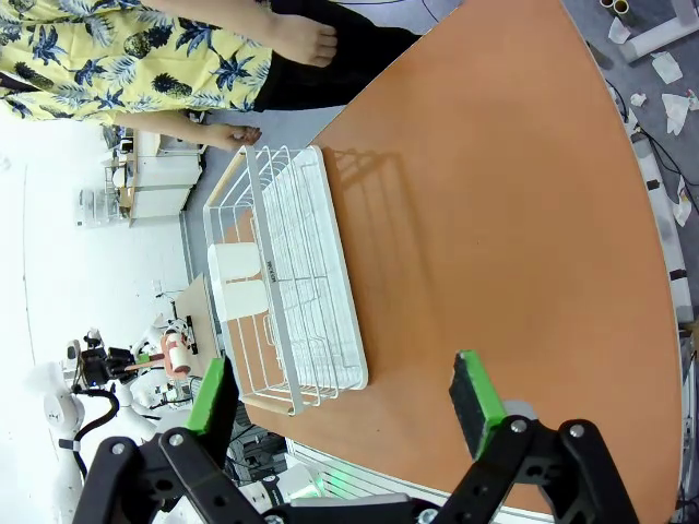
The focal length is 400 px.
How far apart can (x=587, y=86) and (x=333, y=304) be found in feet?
1.739

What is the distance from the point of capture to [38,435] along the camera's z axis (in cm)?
263.8

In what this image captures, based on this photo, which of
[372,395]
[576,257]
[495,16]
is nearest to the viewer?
[576,257]

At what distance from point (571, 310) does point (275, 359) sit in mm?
768

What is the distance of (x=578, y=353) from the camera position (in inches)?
13.08

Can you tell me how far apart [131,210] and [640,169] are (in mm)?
4217

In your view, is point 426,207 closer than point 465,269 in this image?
No

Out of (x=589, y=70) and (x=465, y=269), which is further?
(x=465, y=269)

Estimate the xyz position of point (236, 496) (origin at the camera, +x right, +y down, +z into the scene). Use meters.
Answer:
(-0.025, 0.050, 0.075)

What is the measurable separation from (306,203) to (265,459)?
202.0cm

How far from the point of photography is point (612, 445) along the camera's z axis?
295mm

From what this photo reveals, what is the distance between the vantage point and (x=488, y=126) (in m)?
0.401

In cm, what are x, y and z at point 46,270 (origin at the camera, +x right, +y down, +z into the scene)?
(-298.9, 0.4, 308.0)

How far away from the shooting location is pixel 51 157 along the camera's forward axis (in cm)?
328.7

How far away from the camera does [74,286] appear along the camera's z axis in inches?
127.50

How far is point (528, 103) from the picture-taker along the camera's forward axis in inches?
13.94

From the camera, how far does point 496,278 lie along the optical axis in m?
0.414
